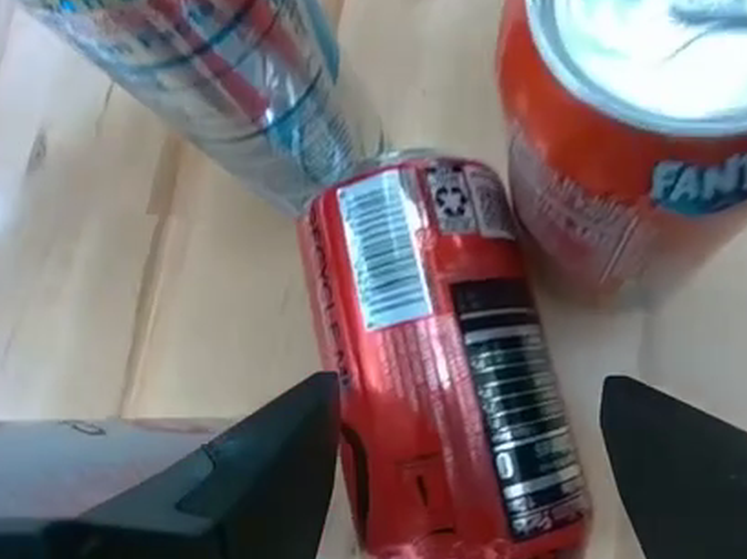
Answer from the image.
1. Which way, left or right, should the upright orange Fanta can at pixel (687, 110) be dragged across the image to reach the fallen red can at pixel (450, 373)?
left
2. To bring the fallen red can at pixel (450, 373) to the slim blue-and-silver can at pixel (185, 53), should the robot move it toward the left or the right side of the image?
left
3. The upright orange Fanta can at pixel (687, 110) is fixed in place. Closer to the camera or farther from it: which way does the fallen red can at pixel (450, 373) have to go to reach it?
closer
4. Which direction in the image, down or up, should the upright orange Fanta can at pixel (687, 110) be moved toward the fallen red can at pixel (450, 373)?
down
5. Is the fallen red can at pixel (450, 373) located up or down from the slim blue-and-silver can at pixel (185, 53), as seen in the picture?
down
